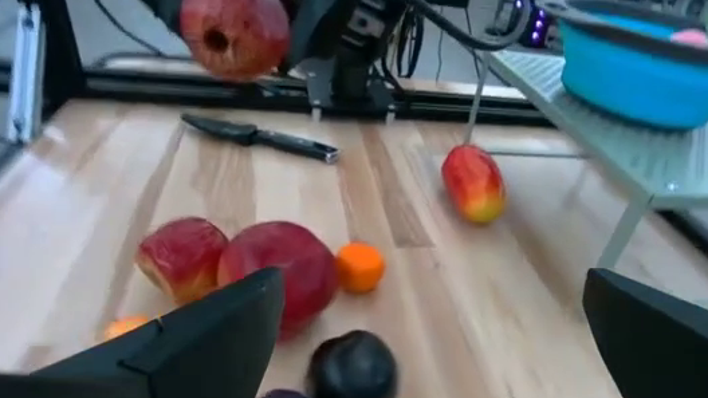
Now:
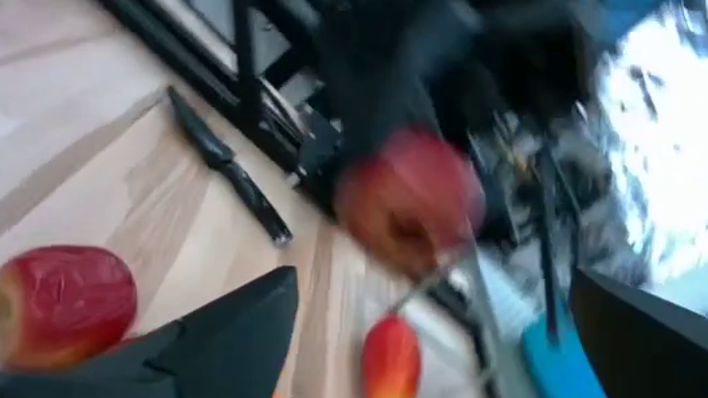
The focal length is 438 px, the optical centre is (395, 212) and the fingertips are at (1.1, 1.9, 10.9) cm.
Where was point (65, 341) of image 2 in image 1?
[192, 273]
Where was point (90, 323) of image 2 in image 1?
[199, 256]
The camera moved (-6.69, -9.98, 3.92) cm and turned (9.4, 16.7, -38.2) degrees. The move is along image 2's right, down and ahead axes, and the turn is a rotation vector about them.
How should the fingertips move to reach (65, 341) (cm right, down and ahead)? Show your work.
Match in image 1: (192, 273)
Lens distortion: small
Without the rotation = (192, 273) rotated by (-9.4, -16.7, 38.2) degrees = (-6, 144)
Parallax in y = 144 - 341 = -197 px
Pixels from centre = 144 - 212 = -68 px
Depth = (focal length * move down - pixels from centre * move ahead) / parallax = (438 * (-9.98) - (-68) * 3.92) / (-197) = (-4371.24 - (-266.56)) / (-197) = -4104.68 / (-197) = 20.8 cm
Right of the camera ~ -15.9 cm
Down from the camera ~ 6.2 cm
From the fingertips = (right, down, depth) - fingertips = (-15.9, 6.2, 20.8) - (1.1, 1.9, 10.9) = (-17.0, 4.3, 9.9) cm
Between the fingers? no
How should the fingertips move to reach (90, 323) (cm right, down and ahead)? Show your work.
Match in image 1: (199, 256)
Lens distortion: small
Without the rotation = (199, 256) rotated by (-9.4, -16.7, 38.2) degrees = (19, 134)
Parallax in y = 134 - 323 = -189 px
Pixels from centre = 134 - 212 = -78 px
Depth = (focal length * move down - pixels from centre * move ahead) / parallax = (438 * (-9.98) - (-78) * 3.92) / (-189) = (-4371.24 - (-305.76)) / (-189) = -4065.48 / (-189) = 21.5 cm
Right of the camera ~ -15.2 cm
Down from the camera ~ 5.5 cm
From the fingertips = (right, down, depth) - fingertips = (-15.2, 5.5, 21.5) - (1.1, 1.9, 10.9) = (-16.3, 3.6, 10.6) cm
Between the fingers? no
